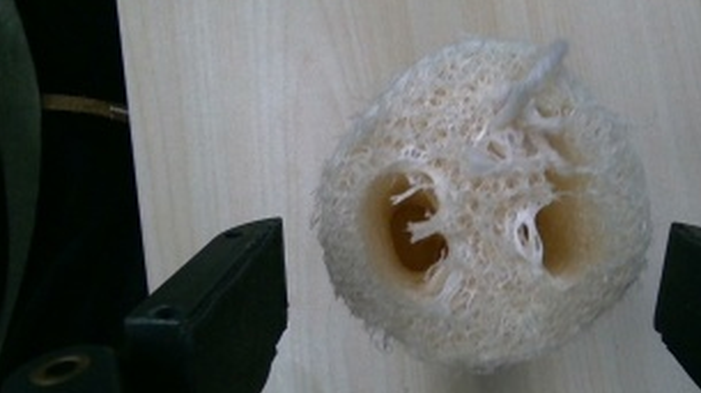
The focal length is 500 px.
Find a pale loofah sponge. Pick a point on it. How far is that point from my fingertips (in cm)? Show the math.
Where the fingertips would meet: pixel (461, 247), depth ≈ 11.2 cm
Pale loofah sponge: pixel (481, 214), depth ≈ 9.1 cm
Ahead = object depth - fingertip depth = 9.1 - 11.2 = -2.1 cm
Right of the fingertips ≈ 0.2 cm
Down from the fingertips ≈ -0.7 cm
Distance = sqrt(ahead^2 + right^2 + down^2) = sqrt((-2.1)^2 + 0.2^2 + (-0.7)^2) = 2.2 cm
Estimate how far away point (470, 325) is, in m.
0.092
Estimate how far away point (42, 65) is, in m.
0.285
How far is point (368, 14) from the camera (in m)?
0.180
